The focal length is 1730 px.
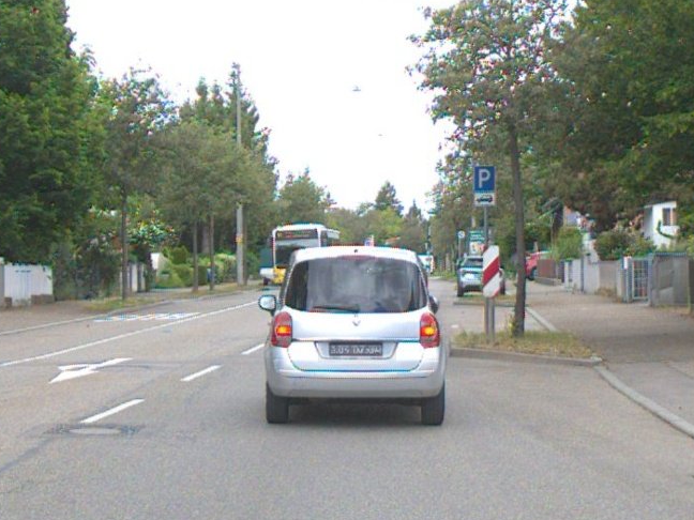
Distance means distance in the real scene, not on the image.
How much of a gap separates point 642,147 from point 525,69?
3.06m

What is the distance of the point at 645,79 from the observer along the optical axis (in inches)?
1030

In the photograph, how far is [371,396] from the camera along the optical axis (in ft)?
49.1

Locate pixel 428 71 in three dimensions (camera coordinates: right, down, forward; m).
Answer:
(1.30, -2.86, 27.38)

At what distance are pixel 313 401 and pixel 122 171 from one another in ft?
126

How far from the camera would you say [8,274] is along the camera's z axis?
48.6 meters

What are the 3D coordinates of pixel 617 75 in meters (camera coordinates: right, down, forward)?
(4.26, -2.78, 27.23)

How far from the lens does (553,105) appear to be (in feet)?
87.0

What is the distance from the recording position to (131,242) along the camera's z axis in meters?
72.0

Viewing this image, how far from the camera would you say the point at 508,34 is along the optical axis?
26.8 m

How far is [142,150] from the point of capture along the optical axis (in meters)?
52.8

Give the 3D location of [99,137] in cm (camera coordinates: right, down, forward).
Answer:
(-710, -335, 4963)

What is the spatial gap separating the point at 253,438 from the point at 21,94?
38.1 meters

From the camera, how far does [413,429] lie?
1550 cm

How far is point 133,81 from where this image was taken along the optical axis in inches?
2117

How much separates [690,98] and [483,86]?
136 inches
